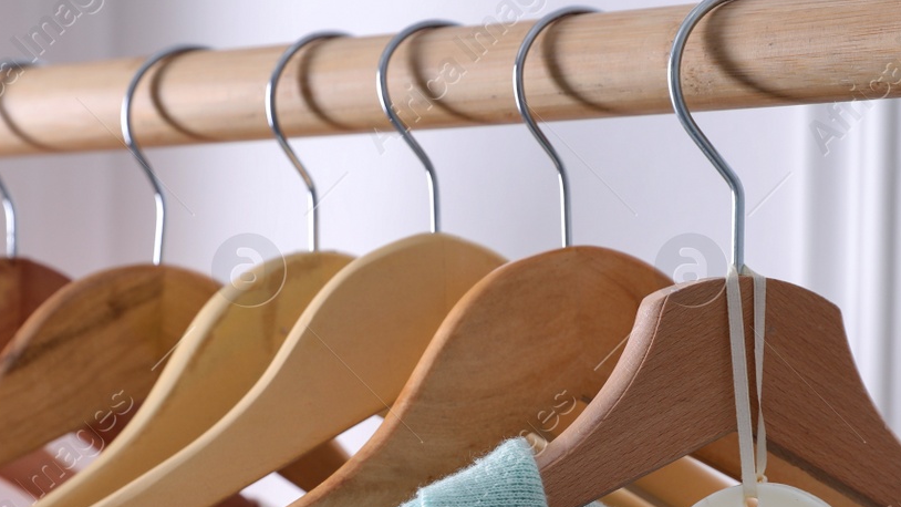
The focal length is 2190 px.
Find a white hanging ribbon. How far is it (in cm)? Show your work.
Position in the image: (738, 370)
Endpoints: (742, 264), (753, 504)
Apparent size = √((753 - 742)² + (504 - 264)²) = 240 px
Actual size ≈ 6.0 cm
Depth = focal length × actual size / apparent size = 2190 × 6.0 / 240 = 54.8 cm
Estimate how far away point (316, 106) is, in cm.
64.3
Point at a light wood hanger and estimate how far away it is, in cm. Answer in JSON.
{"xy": [461, 400], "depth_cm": 58.2}
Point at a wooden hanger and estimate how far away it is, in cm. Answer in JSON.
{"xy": [189, 480], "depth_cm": 60.2}
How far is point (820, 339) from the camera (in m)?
0.555
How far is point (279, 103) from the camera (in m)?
0.649
